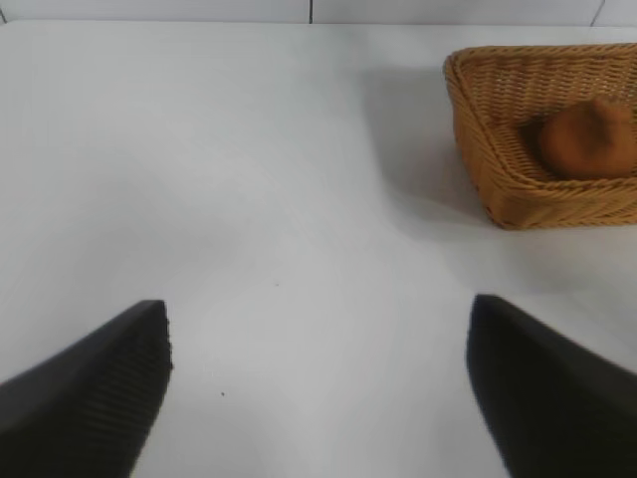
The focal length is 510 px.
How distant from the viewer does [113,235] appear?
42.9 centimetres

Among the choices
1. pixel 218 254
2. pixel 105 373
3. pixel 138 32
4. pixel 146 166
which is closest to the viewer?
pixel 105 373

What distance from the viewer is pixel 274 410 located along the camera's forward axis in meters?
0.335

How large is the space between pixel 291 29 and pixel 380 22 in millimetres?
121

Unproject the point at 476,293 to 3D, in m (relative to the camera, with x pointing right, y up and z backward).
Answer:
(0.119, -0.053, -0.404)

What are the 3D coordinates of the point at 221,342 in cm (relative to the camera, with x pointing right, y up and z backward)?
(-7.3, -8.3, -36.6)

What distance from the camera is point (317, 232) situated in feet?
1.444

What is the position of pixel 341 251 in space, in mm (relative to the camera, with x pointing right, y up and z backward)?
(14, -21, -427)

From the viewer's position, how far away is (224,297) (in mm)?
392

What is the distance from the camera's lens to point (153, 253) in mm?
417

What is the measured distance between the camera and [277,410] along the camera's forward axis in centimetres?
33.5

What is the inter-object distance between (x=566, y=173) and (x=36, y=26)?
626 millimetres

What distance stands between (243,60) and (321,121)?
0.466 ft

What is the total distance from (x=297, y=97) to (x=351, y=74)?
0.079m

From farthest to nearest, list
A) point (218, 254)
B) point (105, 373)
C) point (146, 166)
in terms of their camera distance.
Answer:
point (146, 166) → point (218, 254) → point (105, 373)

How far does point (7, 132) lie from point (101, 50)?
158 millimetres

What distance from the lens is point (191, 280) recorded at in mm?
401

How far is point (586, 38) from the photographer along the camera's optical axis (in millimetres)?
691

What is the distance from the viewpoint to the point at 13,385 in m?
0.080

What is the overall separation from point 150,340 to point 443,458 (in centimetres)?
26.5

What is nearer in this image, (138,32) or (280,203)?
(280,203)

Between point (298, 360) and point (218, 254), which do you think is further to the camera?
point (218, 254)

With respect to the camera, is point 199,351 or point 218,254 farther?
point 218,254
